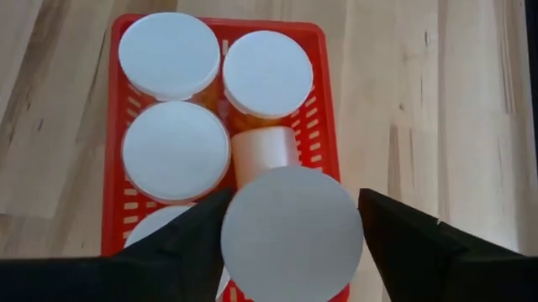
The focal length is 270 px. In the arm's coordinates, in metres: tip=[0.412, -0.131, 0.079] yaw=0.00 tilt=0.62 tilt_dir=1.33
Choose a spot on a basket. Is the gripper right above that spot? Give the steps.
Basket: at (128, 205)
Where the gripper would land: (300, 198)
Gap right in the picture ≈ -0.077 m
Gap up in the picture ≈ -0.002 m
Picture right, in the arm's axes = (cos(yaw), sin(yaw)) = (cos(0.00), sin(0.00)) = (1.000, 0.000)
Picture up, in the arm's axes = (-sin(yaw), cos(yaw)) = (0.000, 1.000)
Move = gap right × picture right + gap up × picture up = -0.077 × (1.000, 0.000) + (-0.002) × (0.000, 1.000) = (-0.077, -0.002) m
Goal = tip + move = (0.412, -0.131) + (-0.077, -0.002) = (0.335, -0.133) m
Distance to move = √((-0.077)² + (-0.002)²) = 0.077 m
Lined up (within 0.02 m)? 0.077 ≥ 0.02, so no
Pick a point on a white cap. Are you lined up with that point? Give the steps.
White cap: at (169, 43)
Where the gripper would land: (300, 198)
Gap right in the picture ≈ -0.059 m
Gap up in the picture ≈ 0.072 m
Picture right, in the arm's axes = (cos(yaw), sin(yaw)) = (cos(0.00), sin(0.00)) = (1.000, 0.000)
Picture up, in the arm's axes = (-sin(yaw), cos(yaw)) = (0.000, 1.000)
Move = gap right × picture right + gap up × picture up = -0.059 × (1.000, 0.000) + 0.072 × (0.000, 1.000) = (-0.059, 0.072) m
Goal = tip + move = (0.412, -0.131) + (-0.059, 0.072) = (0.353, -0.059) m
Distance to move = √((-0.059)² + 0.072²) = 0.093 m
Lined up (within 0.02 m)? 0.093 ≥ 0.02, so no
